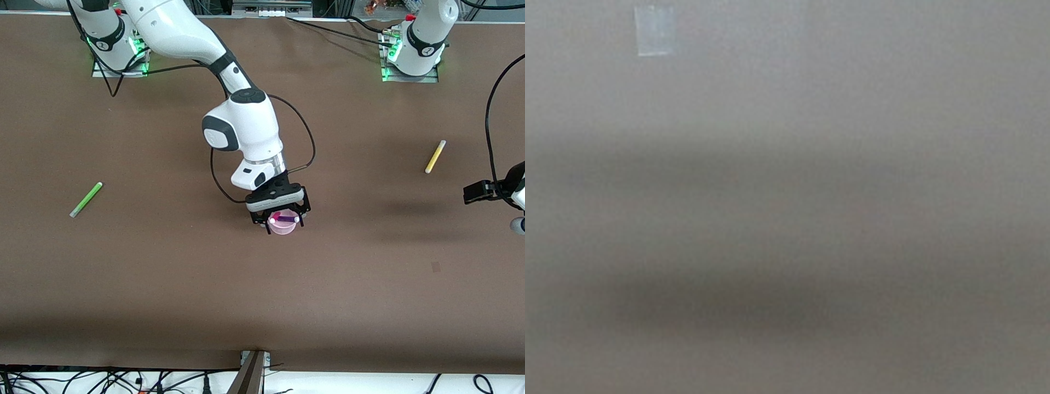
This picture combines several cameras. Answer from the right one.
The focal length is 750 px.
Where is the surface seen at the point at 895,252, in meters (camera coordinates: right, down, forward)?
(0.069, 0.036, 0.499)

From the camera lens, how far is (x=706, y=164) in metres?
0.47

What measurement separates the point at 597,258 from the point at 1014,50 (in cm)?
29.6

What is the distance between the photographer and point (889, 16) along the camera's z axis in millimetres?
466

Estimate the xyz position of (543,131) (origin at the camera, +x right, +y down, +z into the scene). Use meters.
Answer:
(-0.155, -0.042, 0.461)

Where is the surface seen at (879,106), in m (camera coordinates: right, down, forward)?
(0.057, -0.057, 0.478)

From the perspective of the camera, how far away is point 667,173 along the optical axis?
474 mm

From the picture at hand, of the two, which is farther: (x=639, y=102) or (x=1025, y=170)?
(x=1025, y=170)

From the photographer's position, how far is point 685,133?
470 mm

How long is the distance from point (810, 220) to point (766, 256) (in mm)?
38

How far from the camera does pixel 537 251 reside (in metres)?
0.48

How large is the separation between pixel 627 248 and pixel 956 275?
21.8cm

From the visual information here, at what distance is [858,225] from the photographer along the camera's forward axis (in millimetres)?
493

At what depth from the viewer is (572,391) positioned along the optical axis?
0.50 metres

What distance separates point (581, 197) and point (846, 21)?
201mm

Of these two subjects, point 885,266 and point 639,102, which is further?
point 885,266

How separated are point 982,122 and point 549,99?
27.4 centimetres

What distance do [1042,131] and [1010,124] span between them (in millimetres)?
22

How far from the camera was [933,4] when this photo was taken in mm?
468

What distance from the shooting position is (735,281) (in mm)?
493

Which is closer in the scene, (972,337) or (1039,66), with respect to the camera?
(1039,66)
